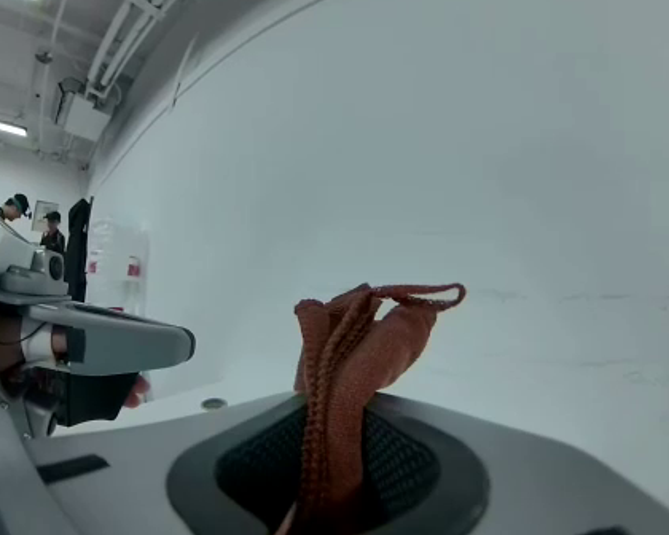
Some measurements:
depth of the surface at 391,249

45cm

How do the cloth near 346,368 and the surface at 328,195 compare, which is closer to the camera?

the cloth near 346,368

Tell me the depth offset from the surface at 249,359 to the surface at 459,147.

-21cm

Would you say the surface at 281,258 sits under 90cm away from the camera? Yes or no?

yes

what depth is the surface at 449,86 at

42cm

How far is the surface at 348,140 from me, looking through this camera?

53cm

